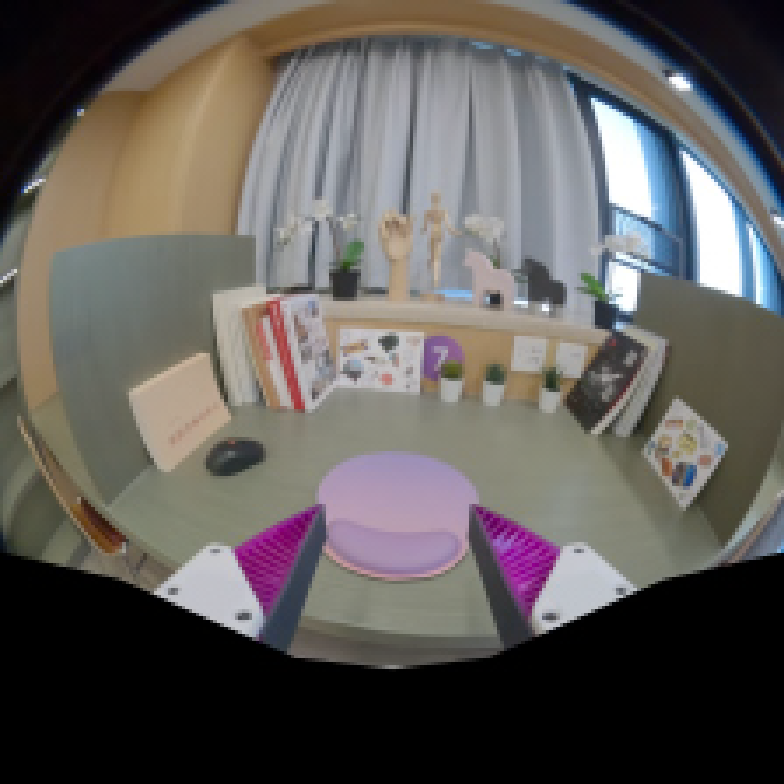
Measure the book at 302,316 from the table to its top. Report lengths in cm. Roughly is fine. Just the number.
23
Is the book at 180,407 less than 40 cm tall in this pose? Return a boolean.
true
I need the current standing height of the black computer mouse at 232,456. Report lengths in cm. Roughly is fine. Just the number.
4
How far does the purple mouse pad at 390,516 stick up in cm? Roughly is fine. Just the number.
2
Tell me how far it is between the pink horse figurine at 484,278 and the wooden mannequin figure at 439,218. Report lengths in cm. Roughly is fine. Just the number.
22
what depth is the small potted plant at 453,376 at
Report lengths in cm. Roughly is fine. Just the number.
72
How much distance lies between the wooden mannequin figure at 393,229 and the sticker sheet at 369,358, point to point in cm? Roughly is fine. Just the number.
34
